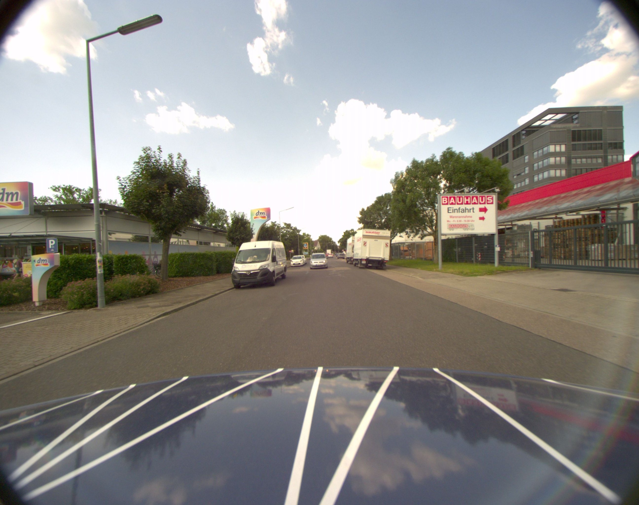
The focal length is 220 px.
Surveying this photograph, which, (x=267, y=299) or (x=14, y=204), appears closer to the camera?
(x=267, y=299)

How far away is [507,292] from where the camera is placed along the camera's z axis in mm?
8834

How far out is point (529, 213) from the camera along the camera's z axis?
26028 millimetres

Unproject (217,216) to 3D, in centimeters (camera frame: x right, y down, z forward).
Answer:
(-2404, -905, 5230)

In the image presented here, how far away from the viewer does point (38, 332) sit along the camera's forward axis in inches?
212

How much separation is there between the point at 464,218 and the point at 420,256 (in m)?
17.2

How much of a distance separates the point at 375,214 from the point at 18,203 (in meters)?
32.1

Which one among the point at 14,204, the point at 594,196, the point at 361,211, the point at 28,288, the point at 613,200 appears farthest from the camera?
the point at 361,211

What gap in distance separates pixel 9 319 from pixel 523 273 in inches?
876

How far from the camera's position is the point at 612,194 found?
21.4 metres

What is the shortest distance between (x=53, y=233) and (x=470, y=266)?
30021mm

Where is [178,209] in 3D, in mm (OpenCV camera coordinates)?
(-7384, -2366, 11641)

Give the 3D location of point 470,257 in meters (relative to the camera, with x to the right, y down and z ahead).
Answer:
(14.62, 0.21, 21.98)

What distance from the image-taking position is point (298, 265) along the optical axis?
29280mm

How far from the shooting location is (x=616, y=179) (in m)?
21.1

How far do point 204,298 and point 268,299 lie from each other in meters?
2.89

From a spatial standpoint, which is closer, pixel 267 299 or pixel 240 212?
pixel 267 299

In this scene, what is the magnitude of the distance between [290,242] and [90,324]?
5569cm

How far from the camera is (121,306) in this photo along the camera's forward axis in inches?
310

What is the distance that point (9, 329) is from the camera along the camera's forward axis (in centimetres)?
562

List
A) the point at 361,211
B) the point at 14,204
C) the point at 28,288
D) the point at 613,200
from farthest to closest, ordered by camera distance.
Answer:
1. the point at 361,211
2. the point at 613,200
3. the point at 14,204
4. the point at 28,288

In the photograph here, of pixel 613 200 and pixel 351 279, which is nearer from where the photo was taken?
pixel 351 279

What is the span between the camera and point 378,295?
8.60m
